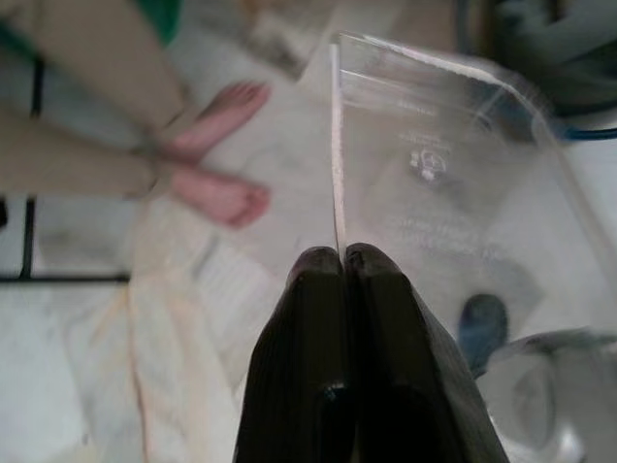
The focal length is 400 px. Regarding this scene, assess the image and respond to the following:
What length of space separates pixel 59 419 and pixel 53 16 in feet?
2.571

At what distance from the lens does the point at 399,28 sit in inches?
29.30

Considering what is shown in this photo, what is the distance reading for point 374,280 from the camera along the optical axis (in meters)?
0.072

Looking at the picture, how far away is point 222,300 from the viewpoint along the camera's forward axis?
2.422 feet

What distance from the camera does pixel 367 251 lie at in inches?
3.50

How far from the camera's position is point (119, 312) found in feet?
2.622

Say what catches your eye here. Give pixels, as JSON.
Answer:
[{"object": "clear plastic sheet", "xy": [454, 193]}]

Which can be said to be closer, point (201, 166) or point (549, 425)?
point (549, 425)

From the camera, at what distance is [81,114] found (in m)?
0.886

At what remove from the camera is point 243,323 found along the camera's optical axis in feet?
2.370

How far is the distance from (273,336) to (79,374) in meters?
0.924

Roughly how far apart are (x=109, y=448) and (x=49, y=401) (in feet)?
0.575

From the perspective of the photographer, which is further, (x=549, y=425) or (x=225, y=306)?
(x=225, y=306)

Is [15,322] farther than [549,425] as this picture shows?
Yes

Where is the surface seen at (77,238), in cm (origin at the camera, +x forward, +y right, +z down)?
(85.3, -50.9, 1.5)

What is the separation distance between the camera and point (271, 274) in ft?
2.358

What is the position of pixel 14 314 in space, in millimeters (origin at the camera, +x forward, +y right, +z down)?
(870, -659, 185)

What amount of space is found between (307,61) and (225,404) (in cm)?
66.9
